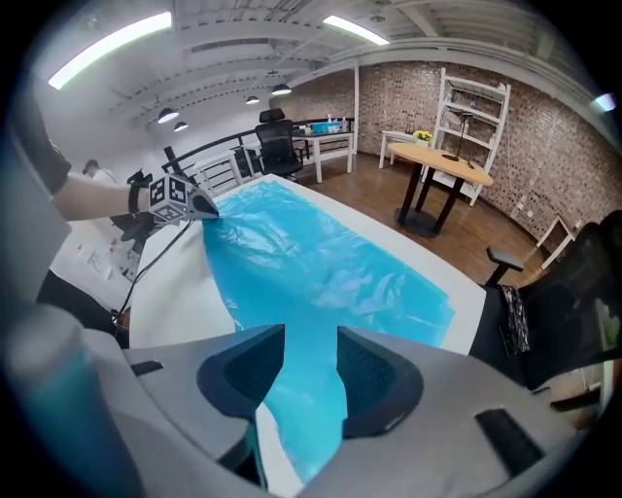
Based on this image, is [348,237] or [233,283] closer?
[233,283]

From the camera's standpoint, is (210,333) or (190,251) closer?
(210,333)

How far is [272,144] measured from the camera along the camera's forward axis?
5.600 feet

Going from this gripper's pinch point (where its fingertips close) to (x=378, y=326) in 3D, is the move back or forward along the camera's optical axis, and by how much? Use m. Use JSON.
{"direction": "forward", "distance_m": 0.067}

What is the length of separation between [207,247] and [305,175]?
106.87 inches

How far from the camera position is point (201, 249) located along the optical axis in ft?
1.035

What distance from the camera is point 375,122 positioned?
2666 mm

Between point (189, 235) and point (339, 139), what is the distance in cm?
430.5

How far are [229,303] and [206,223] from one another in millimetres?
314

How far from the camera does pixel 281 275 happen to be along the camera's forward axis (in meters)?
0.246

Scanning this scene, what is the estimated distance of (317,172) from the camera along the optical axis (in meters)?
2.191

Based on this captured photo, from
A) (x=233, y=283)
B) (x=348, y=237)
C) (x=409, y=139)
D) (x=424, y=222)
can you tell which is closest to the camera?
(x=233, y=283)

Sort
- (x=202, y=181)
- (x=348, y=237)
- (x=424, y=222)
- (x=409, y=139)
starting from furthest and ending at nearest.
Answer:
(x=409, y=139) → (x=202, y=181) → (x=424, y=222) → (x=348, y=237)

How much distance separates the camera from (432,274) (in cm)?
21.2

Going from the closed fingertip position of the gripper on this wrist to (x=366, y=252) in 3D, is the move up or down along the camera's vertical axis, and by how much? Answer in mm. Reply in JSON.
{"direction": "up", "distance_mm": 52}

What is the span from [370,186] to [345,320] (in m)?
2.393

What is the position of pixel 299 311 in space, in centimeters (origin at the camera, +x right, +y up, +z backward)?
(-1.8, -8.6, -20.1)

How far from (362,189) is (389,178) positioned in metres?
0.762

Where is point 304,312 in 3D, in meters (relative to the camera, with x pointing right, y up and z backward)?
(-0.011, -0.086, -0.199)

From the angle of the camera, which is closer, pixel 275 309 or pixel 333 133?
pixel 275 309

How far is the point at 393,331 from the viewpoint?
0.544 feet

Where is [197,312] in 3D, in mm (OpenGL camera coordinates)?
(-201, -106, -207)

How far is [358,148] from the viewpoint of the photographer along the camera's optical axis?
11.568 ft

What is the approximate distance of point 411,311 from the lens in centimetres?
17.9

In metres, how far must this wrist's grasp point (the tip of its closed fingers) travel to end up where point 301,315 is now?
0.098

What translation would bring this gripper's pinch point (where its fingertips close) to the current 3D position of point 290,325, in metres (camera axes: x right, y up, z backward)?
(-0.024, -0.048, -0.082)

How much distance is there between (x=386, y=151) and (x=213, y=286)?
4131 mm
